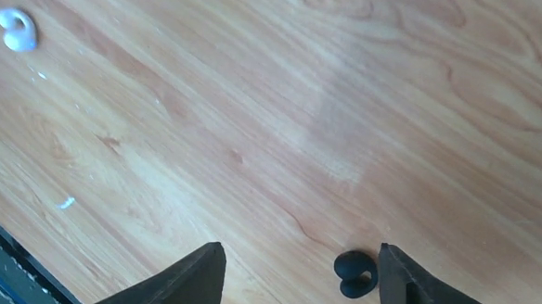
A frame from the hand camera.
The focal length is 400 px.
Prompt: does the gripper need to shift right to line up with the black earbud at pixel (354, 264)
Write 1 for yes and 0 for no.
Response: 1

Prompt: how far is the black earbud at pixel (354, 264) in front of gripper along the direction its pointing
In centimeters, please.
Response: 2.9 cm

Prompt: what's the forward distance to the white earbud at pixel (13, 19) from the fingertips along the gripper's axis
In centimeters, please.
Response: 18.7 cm

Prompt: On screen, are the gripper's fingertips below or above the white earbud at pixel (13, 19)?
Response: below

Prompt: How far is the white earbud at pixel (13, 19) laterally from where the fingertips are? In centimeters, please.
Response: left: 19.7 cm

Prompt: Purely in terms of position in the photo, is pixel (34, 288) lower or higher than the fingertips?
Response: lower

